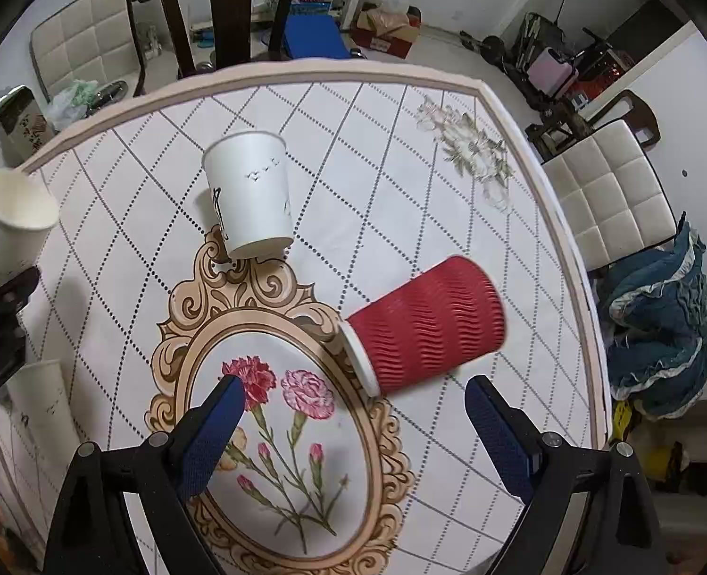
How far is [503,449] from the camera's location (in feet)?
0.242

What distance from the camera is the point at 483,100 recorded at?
388 mm

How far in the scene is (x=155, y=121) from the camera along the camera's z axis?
0.242m

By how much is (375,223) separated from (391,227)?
1.6 centimetres

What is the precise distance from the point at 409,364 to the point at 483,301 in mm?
67

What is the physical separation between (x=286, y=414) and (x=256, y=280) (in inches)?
4.48

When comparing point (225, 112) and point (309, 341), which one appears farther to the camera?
point (225, 112)

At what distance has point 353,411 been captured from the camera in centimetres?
23.0

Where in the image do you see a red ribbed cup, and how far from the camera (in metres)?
(428, 324), 0.187 metres

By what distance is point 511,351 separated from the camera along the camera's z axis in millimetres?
283

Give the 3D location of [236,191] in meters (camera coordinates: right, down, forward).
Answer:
(-0.084, -0.069, 0.189)

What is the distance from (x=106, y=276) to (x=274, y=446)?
21.8 centimetres

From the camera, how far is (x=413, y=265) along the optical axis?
275 millimetres

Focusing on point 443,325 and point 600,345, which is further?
point 600,345

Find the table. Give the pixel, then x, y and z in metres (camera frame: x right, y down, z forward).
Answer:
(420, 213), at (0.069, -0.078, 0.291)

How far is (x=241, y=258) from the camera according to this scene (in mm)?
225

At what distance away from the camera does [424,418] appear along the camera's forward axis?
0.798ft

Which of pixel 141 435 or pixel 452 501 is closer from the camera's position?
pixel 141 435

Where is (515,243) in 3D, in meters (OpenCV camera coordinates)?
(0.201, -0.056, 0.321)
